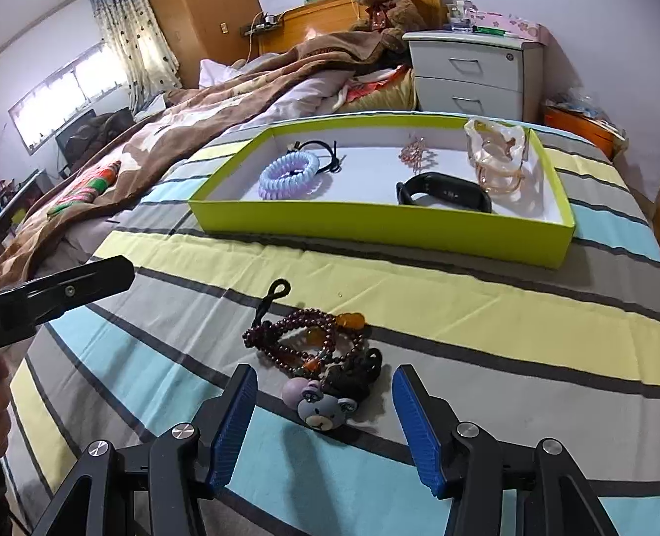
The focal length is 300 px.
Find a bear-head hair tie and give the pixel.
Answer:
(325, 403)

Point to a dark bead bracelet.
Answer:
(305, 340)

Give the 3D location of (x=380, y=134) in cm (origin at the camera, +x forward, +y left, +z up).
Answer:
(28.0, -5.0, 13.4)

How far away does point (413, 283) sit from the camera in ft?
0.536

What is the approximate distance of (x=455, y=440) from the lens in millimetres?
69

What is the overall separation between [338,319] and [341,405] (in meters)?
0.045

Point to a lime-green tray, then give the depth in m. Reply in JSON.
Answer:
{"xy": [374, 226], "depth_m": 0.178}

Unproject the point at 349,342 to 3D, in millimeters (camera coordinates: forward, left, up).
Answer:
(143, -10, -36)

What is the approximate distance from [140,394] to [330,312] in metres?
0.129

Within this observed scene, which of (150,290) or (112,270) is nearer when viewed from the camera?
(112,270)

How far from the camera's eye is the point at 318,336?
0.148m

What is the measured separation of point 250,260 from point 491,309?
0.517ft

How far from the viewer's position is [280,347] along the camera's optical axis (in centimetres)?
14.5

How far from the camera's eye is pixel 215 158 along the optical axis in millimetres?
388

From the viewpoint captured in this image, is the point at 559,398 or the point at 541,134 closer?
the point at 559,398

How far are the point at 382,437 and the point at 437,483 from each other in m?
0.054

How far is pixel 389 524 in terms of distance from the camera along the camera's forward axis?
0.084 metres

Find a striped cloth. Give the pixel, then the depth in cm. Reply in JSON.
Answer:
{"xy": [497, 330], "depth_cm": 13.1}

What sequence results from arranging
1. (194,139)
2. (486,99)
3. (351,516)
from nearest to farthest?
1. (351,516)
2. (194,139)
3. (486,99)

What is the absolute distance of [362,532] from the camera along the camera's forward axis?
0.083m

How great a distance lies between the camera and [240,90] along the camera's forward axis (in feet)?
3.591
